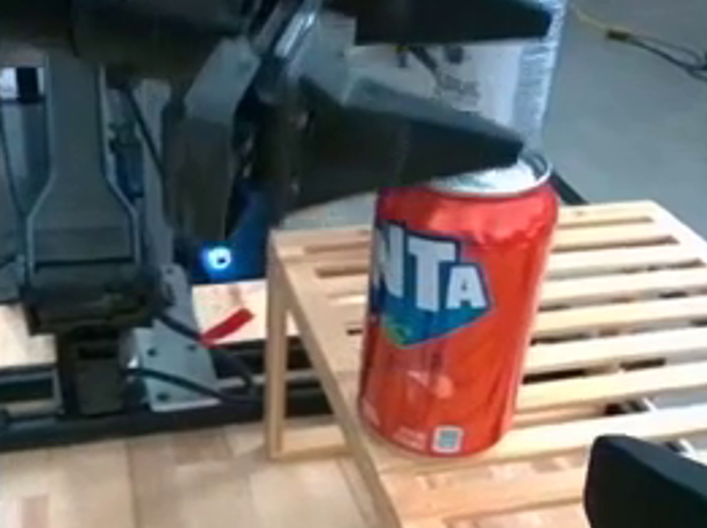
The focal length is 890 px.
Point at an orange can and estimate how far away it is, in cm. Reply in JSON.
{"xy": [453, 310], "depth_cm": 32.5}
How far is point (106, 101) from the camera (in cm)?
54.2
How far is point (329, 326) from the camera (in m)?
0.445
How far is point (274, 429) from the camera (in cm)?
60.1
